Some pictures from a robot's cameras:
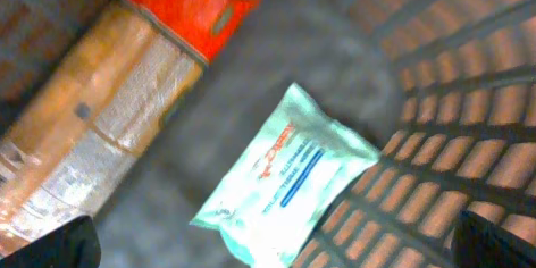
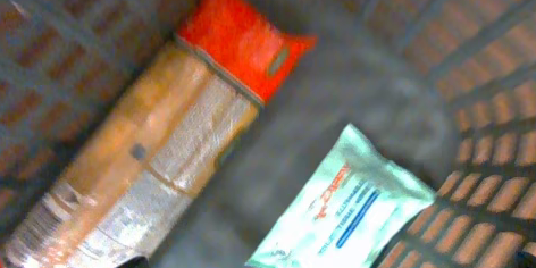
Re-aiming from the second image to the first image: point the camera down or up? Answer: Down.
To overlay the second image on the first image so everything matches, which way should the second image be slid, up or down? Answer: Up.
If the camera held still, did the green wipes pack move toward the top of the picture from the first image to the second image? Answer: No.
